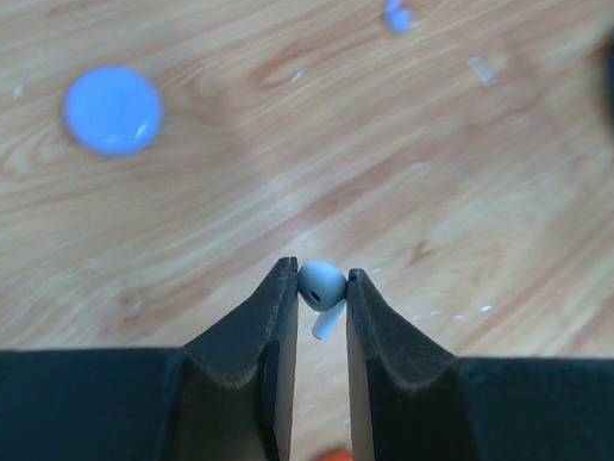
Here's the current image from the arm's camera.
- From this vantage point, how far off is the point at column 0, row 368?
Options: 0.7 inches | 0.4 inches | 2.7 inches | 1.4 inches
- 1.4 inches
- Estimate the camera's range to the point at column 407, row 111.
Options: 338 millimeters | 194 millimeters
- 338 millimeters
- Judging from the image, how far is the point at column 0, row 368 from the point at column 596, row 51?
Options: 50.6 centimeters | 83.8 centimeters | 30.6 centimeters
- 50.6 centimeters
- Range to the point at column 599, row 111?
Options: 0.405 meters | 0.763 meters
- 0.405 meters
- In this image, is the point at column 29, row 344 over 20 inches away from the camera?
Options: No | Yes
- No
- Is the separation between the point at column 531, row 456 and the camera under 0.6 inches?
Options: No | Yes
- No
